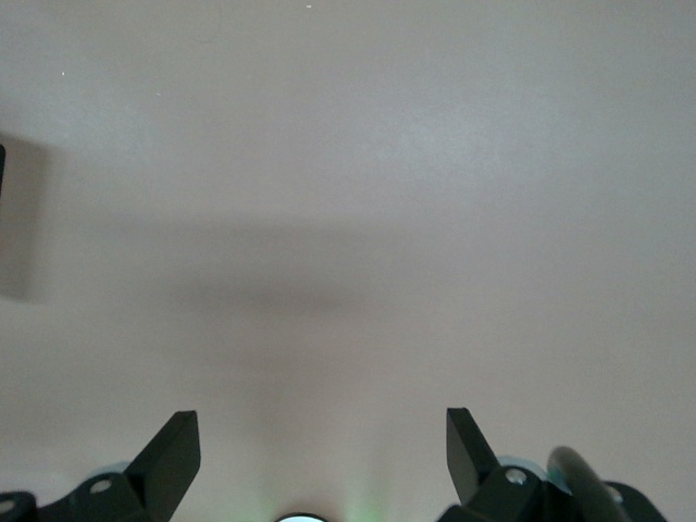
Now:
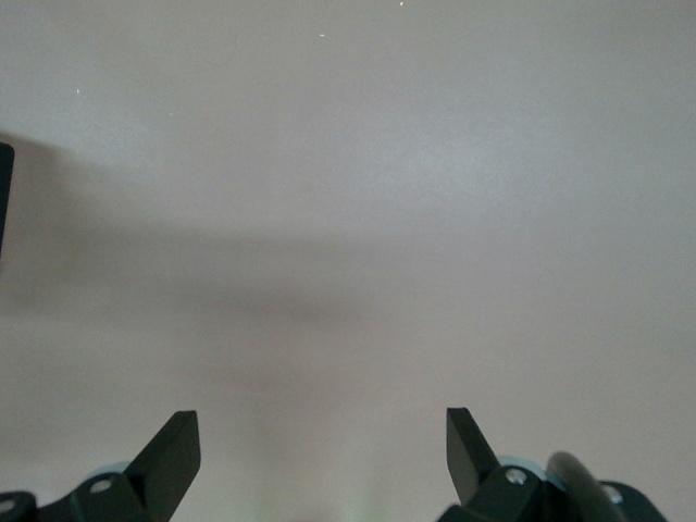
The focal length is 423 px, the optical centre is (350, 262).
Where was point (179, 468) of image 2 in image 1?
on the gripper
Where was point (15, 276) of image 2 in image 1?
[12, 264]
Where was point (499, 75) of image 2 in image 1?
[494, 42]
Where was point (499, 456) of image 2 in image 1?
on the gripper
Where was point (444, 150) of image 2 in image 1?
[438, 122]
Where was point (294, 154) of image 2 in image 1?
[284, 132]
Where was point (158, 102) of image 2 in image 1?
[145, 83]
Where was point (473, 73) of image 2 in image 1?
[467, 40]
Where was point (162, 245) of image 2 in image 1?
[155, 228]
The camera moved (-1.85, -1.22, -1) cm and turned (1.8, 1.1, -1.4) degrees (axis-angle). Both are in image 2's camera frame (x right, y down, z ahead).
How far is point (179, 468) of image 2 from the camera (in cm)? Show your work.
Match in image 1: it moves with the camera, so can't triangulate
Estimated depth ≈ 13.3 cm
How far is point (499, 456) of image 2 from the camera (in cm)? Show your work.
Match in image 1: it moves with the camera, so can't triangulate
Estimated depth ≈ 65.2 cm
